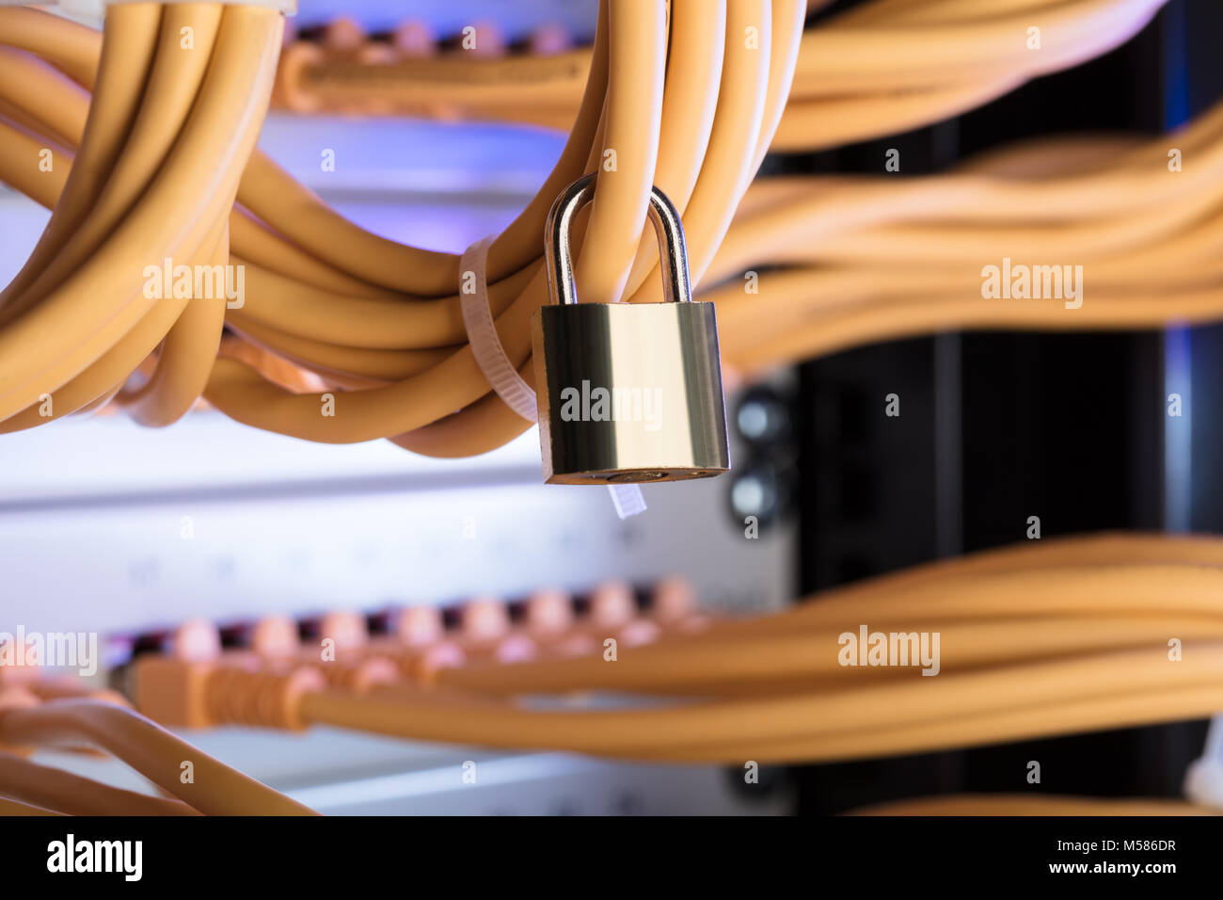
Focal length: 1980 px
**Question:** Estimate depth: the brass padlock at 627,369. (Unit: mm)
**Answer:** 204

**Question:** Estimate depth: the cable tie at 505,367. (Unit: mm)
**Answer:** 233

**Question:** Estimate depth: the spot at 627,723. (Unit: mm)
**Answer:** 287

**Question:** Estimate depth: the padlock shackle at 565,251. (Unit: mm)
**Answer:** 212

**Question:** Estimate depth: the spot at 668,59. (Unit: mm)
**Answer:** 216

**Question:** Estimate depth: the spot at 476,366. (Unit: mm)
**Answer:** 237

